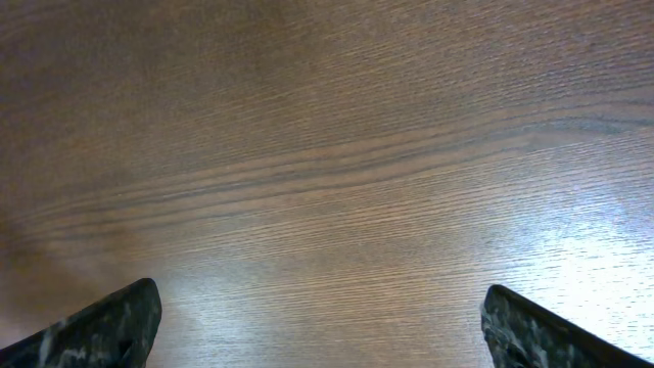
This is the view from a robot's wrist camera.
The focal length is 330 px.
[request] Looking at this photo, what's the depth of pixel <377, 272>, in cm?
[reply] 23.3cm.
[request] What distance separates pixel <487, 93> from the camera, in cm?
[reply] 19.1cm.
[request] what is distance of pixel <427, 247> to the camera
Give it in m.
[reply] I'd estimate 0.221m.
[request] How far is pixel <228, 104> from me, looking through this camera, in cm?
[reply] 22.5cm or so.
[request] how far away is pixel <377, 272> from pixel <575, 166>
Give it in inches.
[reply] Around 5.4in.
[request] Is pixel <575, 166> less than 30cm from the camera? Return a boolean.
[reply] True
